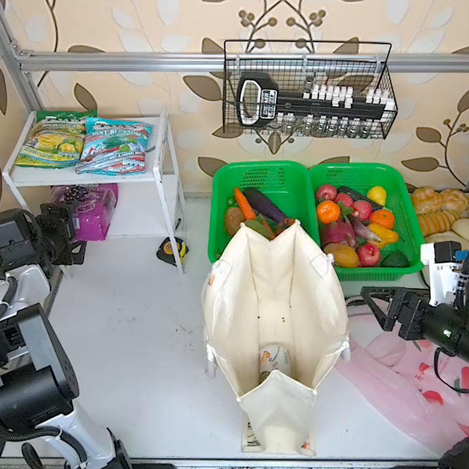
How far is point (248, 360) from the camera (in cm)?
85.7
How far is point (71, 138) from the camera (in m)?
0.83
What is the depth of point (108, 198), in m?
0.94
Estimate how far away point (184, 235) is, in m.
1.13
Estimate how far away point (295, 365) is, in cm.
87.7
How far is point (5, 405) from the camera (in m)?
0.47
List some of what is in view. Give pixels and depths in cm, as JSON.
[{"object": "purple eggplant", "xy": [258, 199], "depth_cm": 116.0}]
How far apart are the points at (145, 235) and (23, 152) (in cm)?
29.3
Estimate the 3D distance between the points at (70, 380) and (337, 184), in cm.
89.9
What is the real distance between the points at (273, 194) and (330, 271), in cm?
52.0
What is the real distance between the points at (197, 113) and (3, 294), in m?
0.65
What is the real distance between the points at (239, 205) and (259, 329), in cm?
36.4
